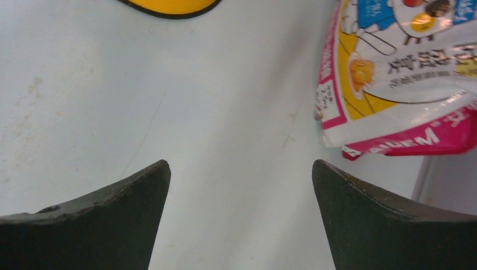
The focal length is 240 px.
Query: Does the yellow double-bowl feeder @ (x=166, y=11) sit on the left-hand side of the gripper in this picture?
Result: Yes
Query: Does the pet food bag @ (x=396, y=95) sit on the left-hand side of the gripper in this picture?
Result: No
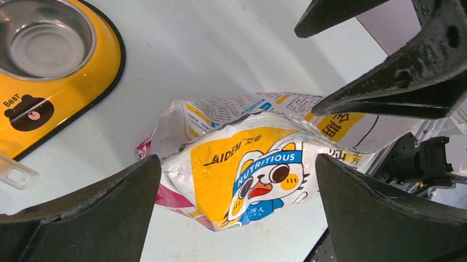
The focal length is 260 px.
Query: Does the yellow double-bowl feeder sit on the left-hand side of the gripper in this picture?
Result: Yes
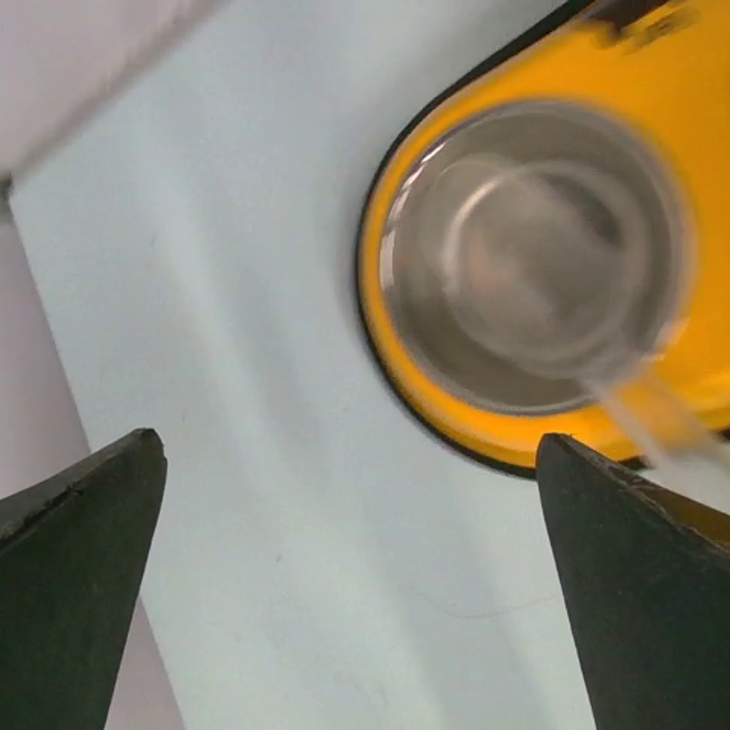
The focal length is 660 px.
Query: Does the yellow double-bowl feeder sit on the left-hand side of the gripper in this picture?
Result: No
